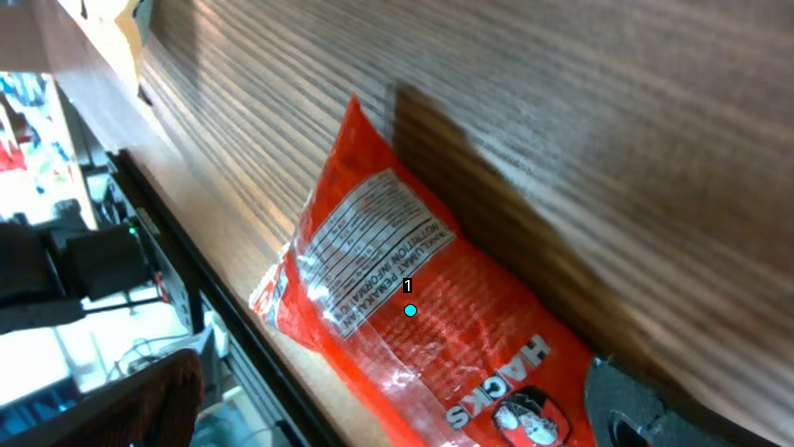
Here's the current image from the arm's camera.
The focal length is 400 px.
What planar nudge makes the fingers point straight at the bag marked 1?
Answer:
0.2 in right, then 0.1 in up
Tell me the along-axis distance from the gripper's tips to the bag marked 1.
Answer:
0.7 in
